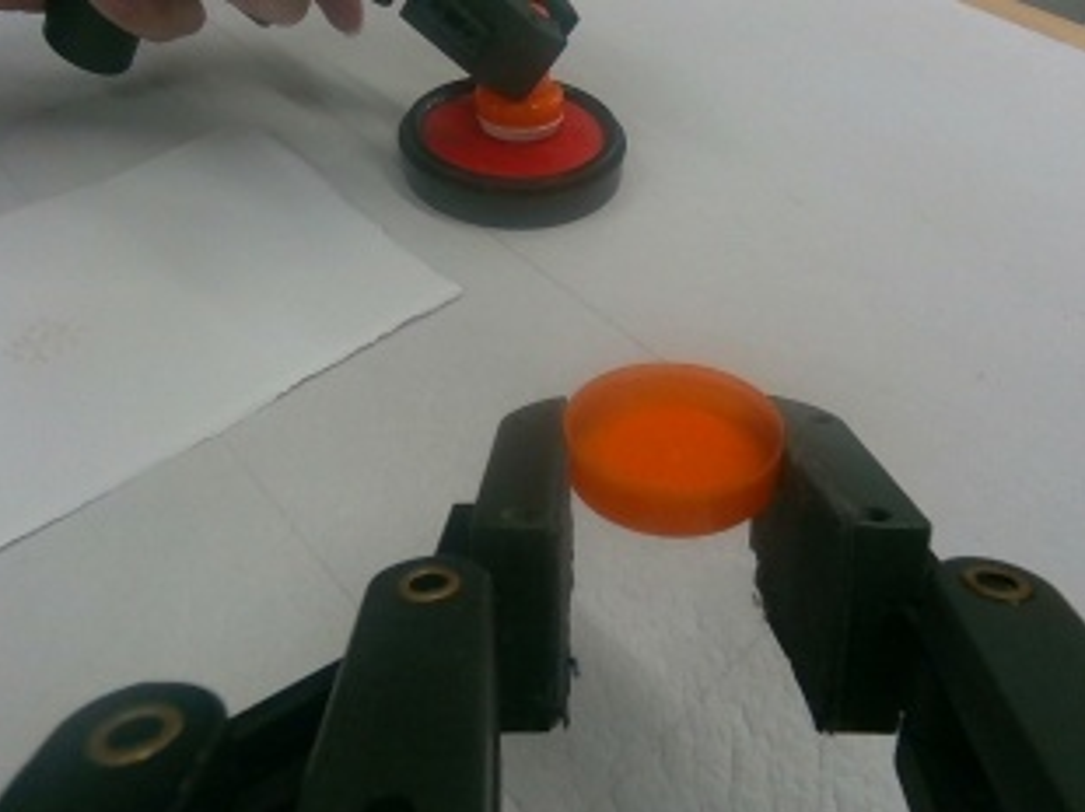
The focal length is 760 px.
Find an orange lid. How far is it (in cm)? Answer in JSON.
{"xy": [673, 428], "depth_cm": 8.8}
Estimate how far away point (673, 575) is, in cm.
15.0
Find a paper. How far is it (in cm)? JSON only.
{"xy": [89, 327], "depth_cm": 18.0}
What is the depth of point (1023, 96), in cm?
30.4
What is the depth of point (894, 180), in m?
0.25
